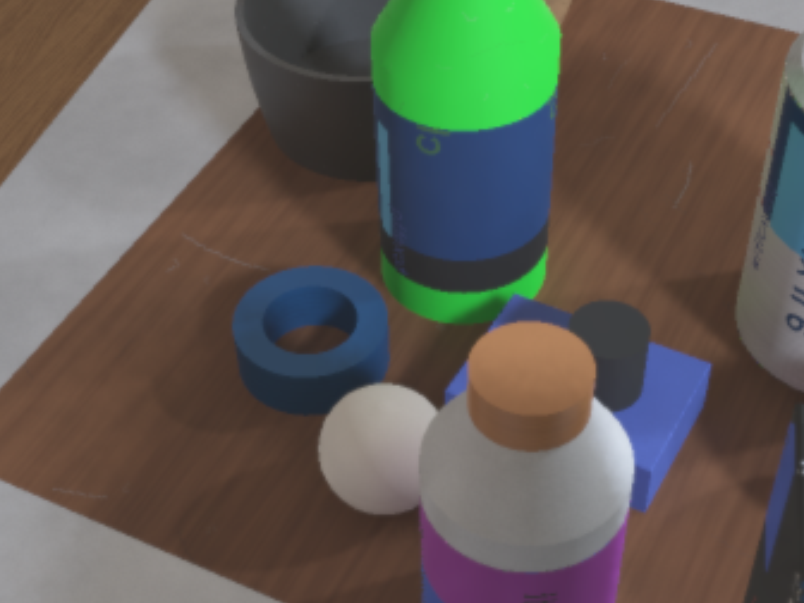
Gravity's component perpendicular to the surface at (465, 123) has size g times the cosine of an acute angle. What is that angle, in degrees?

Around 89 deg.

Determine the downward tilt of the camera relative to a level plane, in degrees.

Around 45 deg.

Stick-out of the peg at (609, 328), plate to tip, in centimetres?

Around 2.5 centimetres.

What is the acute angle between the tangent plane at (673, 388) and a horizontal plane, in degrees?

Around 0 deg.

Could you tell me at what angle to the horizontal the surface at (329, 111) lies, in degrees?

Around 83 deg.

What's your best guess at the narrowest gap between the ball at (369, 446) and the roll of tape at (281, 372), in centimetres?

Around 1.7 centimetres.

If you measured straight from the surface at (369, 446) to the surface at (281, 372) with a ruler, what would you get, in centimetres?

Around 5.7 centimetres.

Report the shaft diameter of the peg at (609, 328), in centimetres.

Around 2.5 centimetres.

